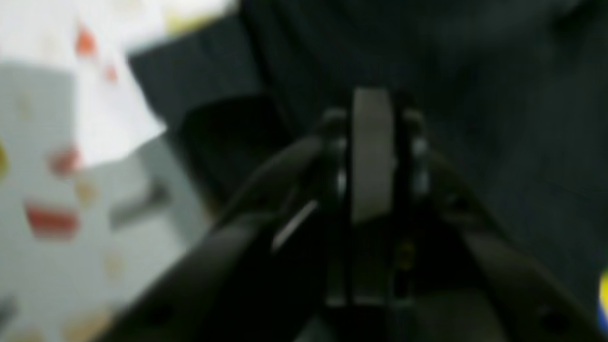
Let me know whether the T-shirt at pixel 505,59 is farther from the camera than 40 centimetres. Return JSON.
Answer: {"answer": false}
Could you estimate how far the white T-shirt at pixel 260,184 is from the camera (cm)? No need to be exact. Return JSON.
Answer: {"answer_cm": null}
